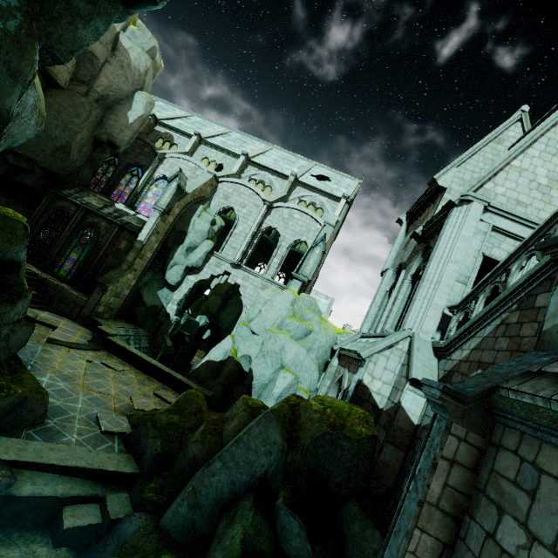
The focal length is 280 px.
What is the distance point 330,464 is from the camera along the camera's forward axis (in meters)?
6.58

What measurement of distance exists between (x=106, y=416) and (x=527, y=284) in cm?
1300

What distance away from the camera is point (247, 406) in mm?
8430

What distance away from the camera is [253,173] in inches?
1192

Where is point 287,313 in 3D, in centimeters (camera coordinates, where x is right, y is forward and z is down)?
(52, 1747, 216)

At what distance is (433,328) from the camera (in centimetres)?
900

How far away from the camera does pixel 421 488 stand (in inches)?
160

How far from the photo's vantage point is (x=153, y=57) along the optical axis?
83.6 feet

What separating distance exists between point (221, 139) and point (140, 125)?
10.0 m

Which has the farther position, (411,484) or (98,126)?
(98,126)

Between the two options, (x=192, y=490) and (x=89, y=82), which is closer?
(x=192, y=490)

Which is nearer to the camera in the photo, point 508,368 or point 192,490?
point 508,368

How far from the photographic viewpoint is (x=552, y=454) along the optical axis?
3127mm

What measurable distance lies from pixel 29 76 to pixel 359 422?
30.4 feet

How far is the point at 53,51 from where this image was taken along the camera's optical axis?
538 cm

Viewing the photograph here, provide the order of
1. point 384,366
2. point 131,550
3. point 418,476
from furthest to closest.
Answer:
point 384,366 > point 131,550 > point 418,476

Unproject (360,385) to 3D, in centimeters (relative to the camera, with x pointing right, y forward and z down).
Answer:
(263, 899, 344)

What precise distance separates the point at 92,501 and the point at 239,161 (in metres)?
28.9

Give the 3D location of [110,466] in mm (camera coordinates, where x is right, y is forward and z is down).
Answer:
(-4731, 7824, 5245)

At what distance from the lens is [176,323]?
992 inches

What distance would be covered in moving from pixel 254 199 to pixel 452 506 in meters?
24.9

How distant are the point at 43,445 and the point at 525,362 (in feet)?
36.0

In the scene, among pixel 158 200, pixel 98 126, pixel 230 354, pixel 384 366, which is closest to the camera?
pixel 384 366
